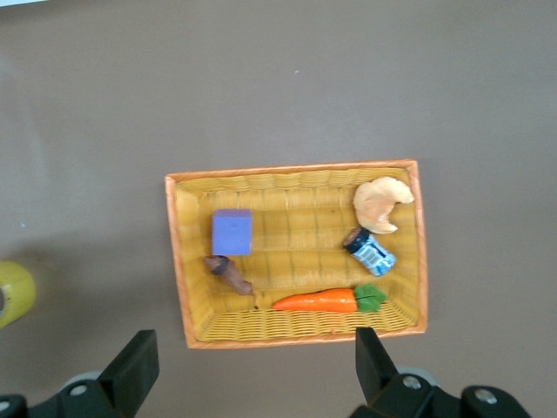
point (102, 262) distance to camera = 0.59 meters.
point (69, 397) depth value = 0.10 meters.
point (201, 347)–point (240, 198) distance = 0.25 meters.
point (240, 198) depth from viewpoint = 0.58 meters.
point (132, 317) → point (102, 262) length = 0.11 meters.
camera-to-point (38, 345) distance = 0.60 meters.
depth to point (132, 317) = 0.60 meters.
